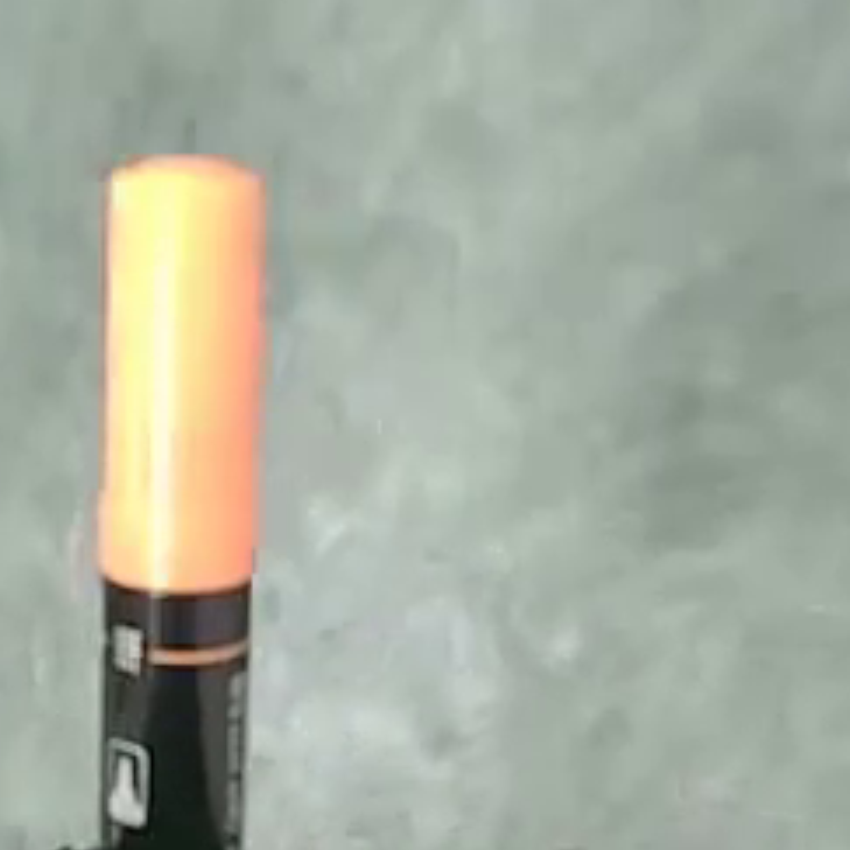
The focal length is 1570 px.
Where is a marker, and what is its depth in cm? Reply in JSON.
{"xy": [180, 515], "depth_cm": 12.0}
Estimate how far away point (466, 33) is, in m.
0.20
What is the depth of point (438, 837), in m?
0.23
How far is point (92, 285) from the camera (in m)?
0.21
